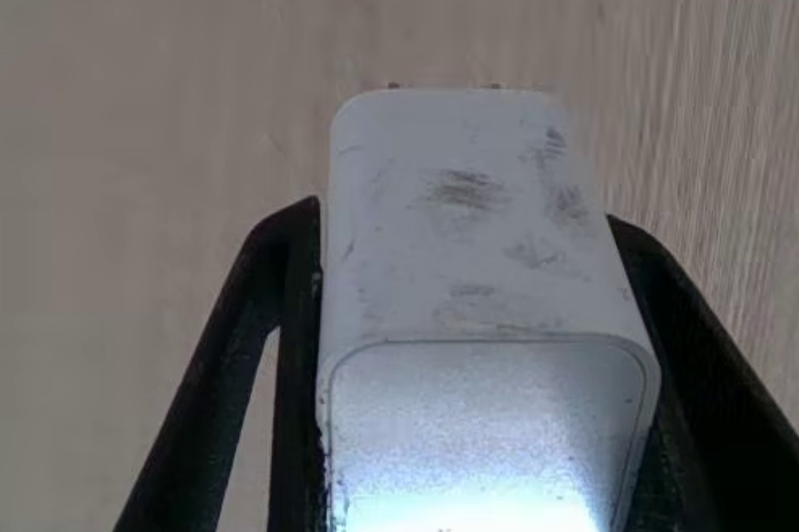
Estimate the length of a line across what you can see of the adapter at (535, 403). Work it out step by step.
Actual span ≈ 2.9 cm
Endpoints: (321, 403), (655, 403)
Apparent span = 655 - 321 = 334 px
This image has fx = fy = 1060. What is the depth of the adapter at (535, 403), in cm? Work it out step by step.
Distance = focal length * actual span / apparent span = 1060 * 2.9 / 334 = 9.2 cm
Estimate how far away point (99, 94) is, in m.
0.19
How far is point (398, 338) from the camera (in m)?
0.09
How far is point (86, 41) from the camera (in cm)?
18.6
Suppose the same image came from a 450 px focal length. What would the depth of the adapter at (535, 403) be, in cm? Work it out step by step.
Distance = focal length * actual span / apparent span = 450 * 2.9 / 334 = 3.9 cm
